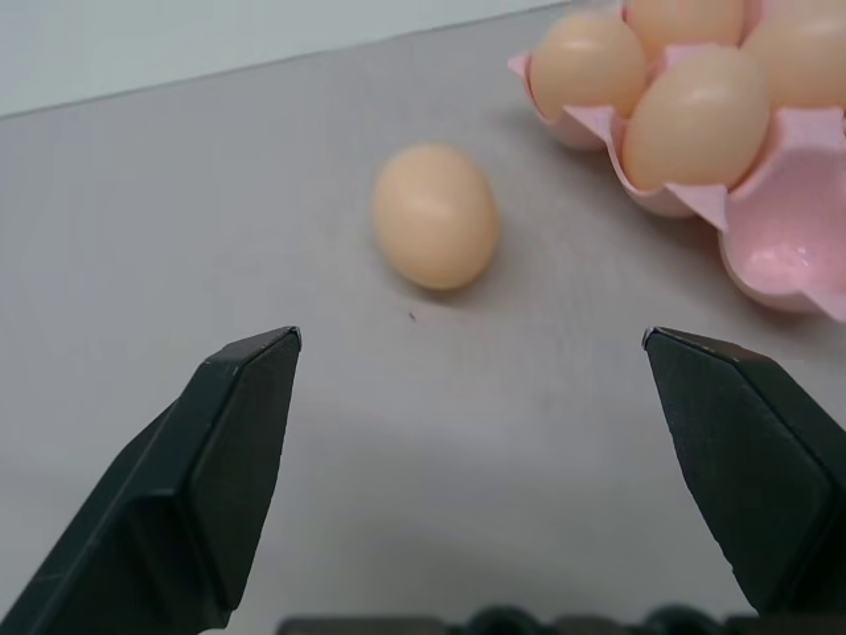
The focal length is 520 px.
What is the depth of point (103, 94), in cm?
25.2
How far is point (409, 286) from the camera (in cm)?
17.6
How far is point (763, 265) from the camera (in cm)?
15.3
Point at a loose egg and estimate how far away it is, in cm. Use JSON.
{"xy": [436, 217], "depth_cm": 15.0}
